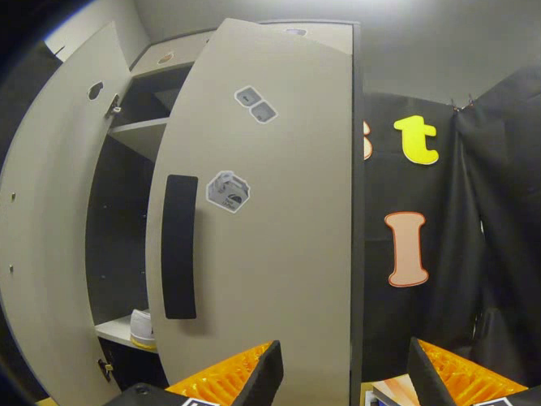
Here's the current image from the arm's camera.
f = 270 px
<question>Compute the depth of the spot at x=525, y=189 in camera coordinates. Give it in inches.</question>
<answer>20</answer>
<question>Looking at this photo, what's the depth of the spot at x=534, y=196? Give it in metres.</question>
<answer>0.46</answer>
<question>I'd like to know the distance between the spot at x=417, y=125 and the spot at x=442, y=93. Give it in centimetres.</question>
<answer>32</answer>
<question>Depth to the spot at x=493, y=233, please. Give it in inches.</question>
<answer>26</answer>
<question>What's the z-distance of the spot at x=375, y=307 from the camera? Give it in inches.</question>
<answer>34</answer>
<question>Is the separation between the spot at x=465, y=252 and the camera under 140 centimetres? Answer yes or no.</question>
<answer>yes</answer>
